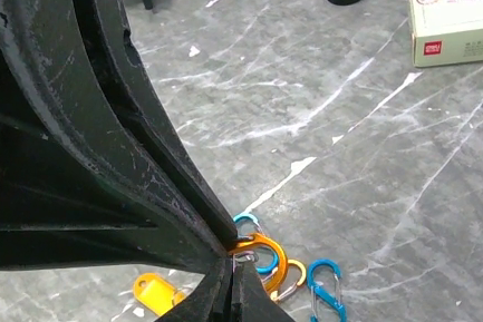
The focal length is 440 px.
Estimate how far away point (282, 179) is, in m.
0.342
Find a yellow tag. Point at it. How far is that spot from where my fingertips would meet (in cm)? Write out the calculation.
Where the fingertips would meet: at (243, 266), depth ~ 14.9 cm
Yellow tag: at (153, 291), depth ~ 31.7 cm
Forward = object depth - fingertip depth = 31.7 - 14.9 = 16.8 cm
Right of the fingertips ~ -6.9 cm
Down from the fingertips ~ 3.7 cm
Straight-line distance = sqrt(forward**2 + right**2 + down**2) = sqrt(16.8**2 + (-6.9)**2 + 3.7**2) = 18.5 cm
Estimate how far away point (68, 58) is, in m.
0.083
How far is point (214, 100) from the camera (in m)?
0.396
